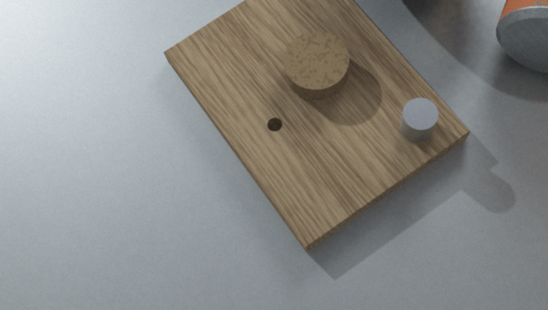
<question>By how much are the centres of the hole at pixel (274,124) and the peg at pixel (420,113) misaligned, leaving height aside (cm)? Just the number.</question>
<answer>8.7</answer>
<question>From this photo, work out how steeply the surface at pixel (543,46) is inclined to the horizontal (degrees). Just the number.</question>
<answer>90</answer>
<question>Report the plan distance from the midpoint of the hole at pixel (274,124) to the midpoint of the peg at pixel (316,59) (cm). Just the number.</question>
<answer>4.5</answer>
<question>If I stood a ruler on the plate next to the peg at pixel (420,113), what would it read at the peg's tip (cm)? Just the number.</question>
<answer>2.0</answer>
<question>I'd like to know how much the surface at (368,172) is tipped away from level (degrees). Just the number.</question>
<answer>0</answer>
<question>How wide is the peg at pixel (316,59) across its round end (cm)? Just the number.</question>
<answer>4.1</answer>
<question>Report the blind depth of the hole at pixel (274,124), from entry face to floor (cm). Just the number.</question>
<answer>0.8</answer>
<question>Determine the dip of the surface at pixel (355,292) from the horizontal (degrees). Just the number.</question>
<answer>0</answer>
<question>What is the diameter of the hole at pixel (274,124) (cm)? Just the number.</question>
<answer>0.9</answer>
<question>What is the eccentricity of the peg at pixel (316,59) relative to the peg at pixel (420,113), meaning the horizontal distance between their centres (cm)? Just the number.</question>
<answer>7.2</answer>
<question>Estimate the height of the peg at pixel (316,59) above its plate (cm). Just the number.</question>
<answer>1.5</answer>
